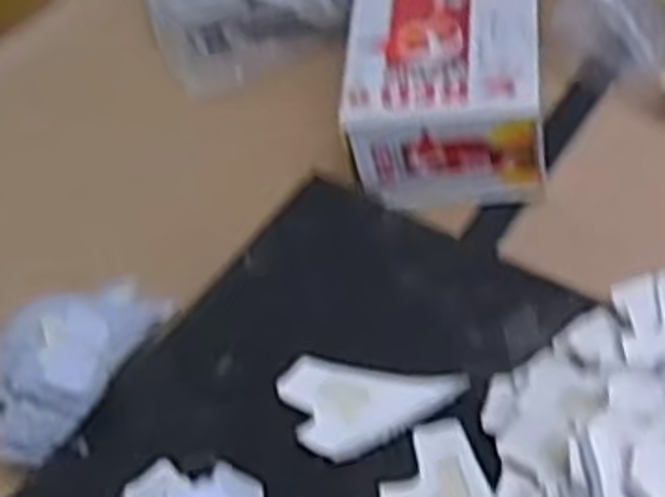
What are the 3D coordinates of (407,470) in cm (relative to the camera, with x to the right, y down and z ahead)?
(3.4, 10.1, 50.6)

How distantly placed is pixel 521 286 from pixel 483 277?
0.067ft

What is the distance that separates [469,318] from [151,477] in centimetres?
17.8

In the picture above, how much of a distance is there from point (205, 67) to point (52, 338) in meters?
0.230

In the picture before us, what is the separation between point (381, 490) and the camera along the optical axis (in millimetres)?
502

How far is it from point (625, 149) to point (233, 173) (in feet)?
0.749

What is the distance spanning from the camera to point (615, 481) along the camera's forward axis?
45.0 cm

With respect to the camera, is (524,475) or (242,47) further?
(242,47)

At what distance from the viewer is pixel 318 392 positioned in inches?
21.24

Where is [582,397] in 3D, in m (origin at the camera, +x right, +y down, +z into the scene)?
(0.108, 0.065, 0.474)

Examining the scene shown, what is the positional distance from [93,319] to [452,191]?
199 millimetres

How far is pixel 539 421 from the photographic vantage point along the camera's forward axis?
478 millimetres

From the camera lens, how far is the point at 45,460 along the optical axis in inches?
21.40

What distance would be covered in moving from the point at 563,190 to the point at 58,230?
0.923ft

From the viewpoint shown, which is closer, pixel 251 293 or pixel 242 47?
pixel 251 293

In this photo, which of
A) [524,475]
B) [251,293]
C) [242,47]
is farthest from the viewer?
[242,47]

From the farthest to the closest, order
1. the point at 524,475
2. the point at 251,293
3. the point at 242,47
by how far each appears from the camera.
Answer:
the point at 242,47, the point at 251,293, the point at 524,475

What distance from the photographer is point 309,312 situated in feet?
1.883

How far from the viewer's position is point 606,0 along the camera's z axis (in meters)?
0.643

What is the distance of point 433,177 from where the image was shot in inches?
24.22

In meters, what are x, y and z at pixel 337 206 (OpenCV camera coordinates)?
(0.003, -0.022, 0.619)

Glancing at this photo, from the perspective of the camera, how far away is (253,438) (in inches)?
20.55
